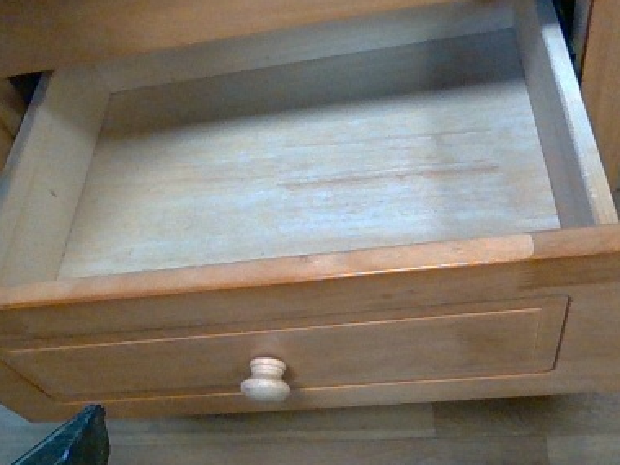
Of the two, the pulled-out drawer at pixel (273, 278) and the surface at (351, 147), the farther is the surface at (351, 147).
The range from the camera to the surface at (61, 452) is 8 centimetres.
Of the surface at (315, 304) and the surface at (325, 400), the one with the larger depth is the surface at (325, 400).
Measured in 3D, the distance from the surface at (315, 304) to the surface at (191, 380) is 10 centimetres.
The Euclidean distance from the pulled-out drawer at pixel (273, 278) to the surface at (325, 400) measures 13 centimetres.
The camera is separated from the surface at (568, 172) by 35 centimetres.
